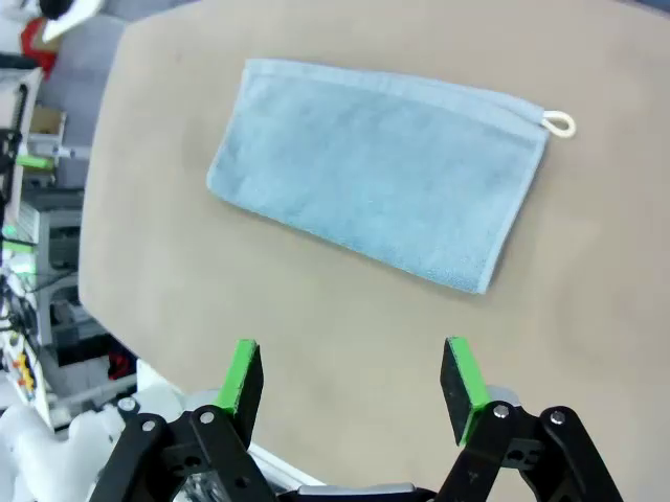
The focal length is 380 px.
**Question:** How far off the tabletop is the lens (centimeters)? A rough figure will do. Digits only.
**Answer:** 34

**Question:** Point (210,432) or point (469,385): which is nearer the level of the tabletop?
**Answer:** point (469,385)

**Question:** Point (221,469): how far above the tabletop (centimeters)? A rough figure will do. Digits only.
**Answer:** 29

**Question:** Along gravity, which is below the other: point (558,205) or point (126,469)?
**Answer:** point (558,205)

